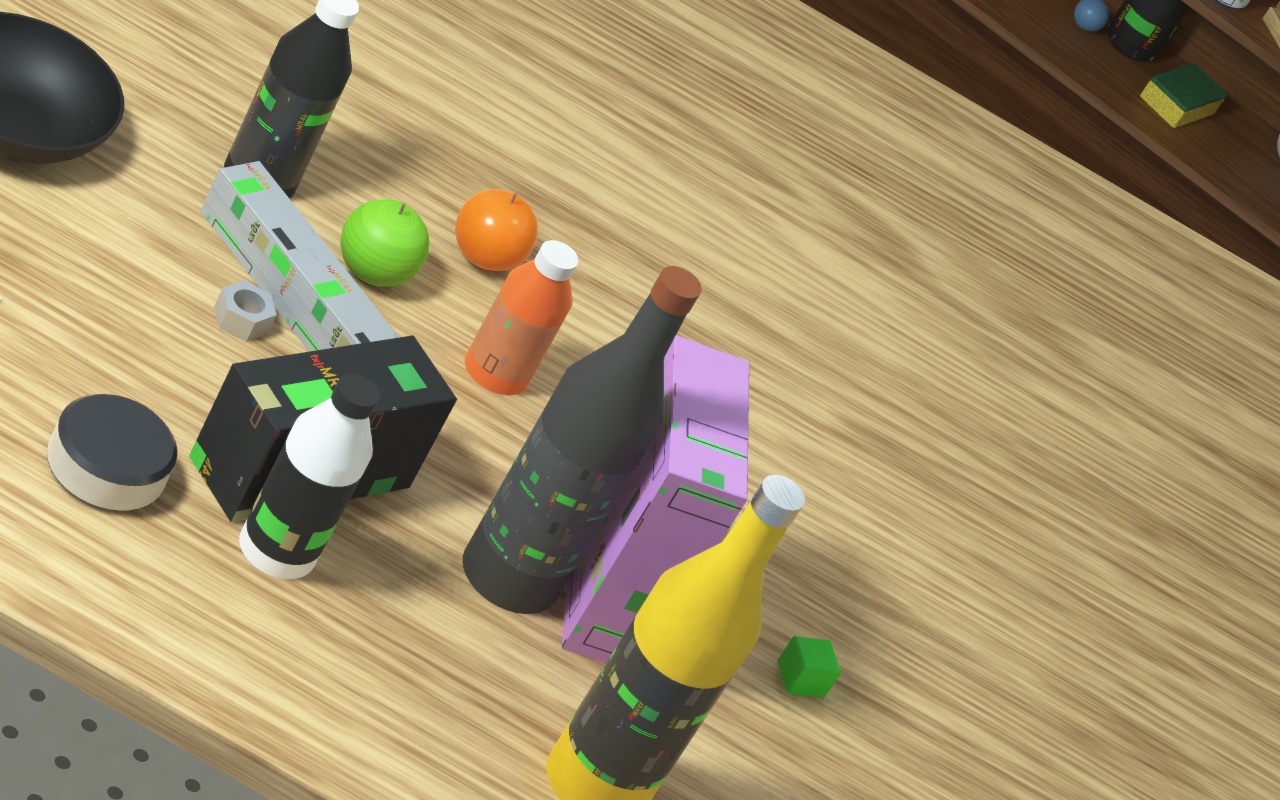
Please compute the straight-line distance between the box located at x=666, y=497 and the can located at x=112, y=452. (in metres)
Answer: about 0.38 metres
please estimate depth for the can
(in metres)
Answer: about 2.26 metres
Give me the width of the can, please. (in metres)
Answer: about 0.08 metres
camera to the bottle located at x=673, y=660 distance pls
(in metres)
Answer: about 2.15 metres
